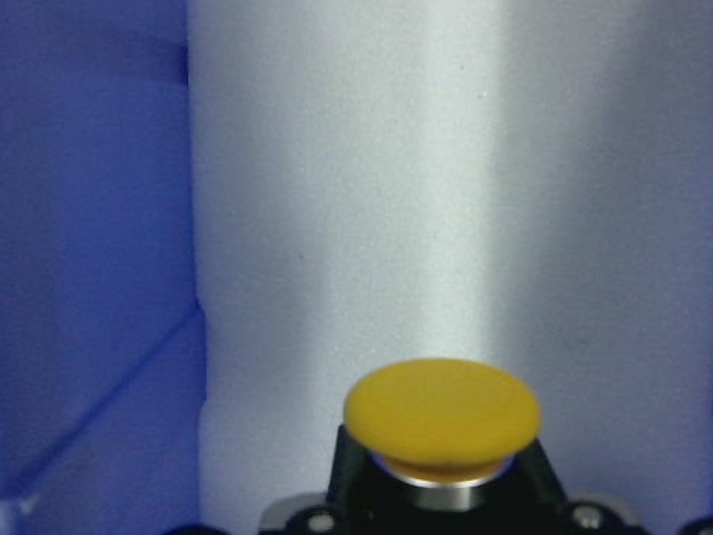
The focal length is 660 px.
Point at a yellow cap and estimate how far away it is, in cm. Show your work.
Location: (442, 418)
Edges: (345, 420), (539, 420)
Apparent size = 539 - 345 = 194 px
Real size ≈ 4.1 cm
Distance from the camera = focal length · real size / apparent size = 660 · 4.1 / 194 = 13.9 cm
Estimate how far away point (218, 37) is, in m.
0.204
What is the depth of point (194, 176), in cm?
21.0
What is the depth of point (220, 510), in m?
0.229
